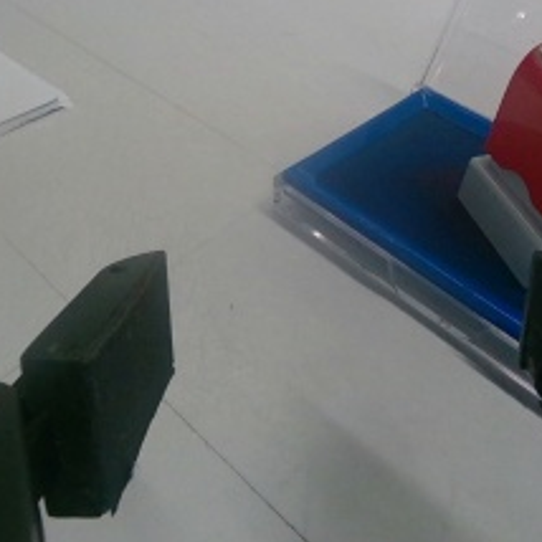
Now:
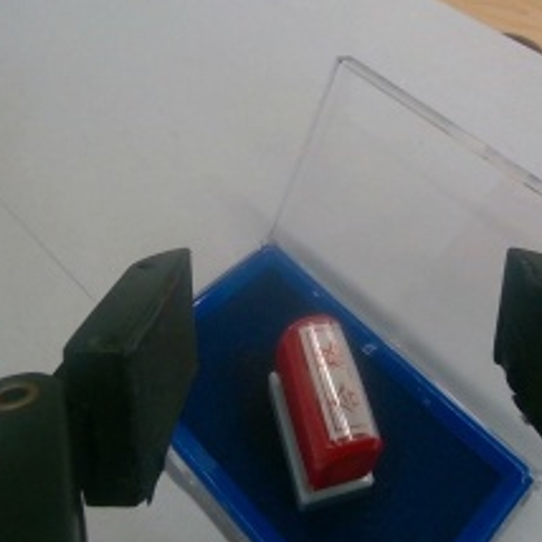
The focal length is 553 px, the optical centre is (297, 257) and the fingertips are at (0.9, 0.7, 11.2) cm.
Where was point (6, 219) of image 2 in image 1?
[138, 89]
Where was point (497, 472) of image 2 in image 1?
out of view
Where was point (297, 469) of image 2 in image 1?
[530, 223]
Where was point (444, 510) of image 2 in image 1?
out of view
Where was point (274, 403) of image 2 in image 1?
[481, 188]
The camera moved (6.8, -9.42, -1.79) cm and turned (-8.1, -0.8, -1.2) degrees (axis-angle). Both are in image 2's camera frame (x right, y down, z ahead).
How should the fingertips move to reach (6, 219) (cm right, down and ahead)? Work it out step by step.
In image 1: (138, 89)
Lens distortion: small
With the camera's turn undone = (138, 89) rotated by (8.1, 0.8, 1.2) degrees = (142, -3)
Shift in y = -3 - 219 = -222 px
Pixels from centre = -3 - 257 = -260 px
Depth = (focal length * move down - pixels from centre * move ahead) / shift = (553 * (-9.42) - (-260) * (-1.79)) / (-222) = (-5209.26 - 465.4) / (-222) = -5674.66 / (-222) = 25.6 cm
Right of the camera = (x - centre x) * depth / focal length = (6 - 297) * 25.6 / 553 = -13.5 cm
Down from the camera = (y - centre y) * depth / focal length = (219 - 257) * 25.6 / 553 = -1.8 cm
From the fingertips = (right, down, depth) - fingertips = (-13.5, -1.8, 25.6) - (0.9, 0.7, 11.2) = (-14.4, -2.5, 14.4) cm
If I closed now, would that point be between the fingertips? no
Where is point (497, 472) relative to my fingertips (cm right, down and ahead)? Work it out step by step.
In image 1: out of view, so can't triangulate
Depth: about 18.7 cm
Right of the camera = (x - centre x) * depth / focal length = (497 - 297) * 18.7 / 553 = 6.8 cm
Down from the camera = (y - centre y) * depth / focal length = (472 - 257) * 18.7 / 553 = 7.3 cm
From the fingertips = (right, down, depth) - fingertips = (6.8, 7.3, 18.7) - (0.9, 0.7, 11.2) = (5.9, 6.6, 7.5) cm
If I closed now, would that point be between the fingertips? no
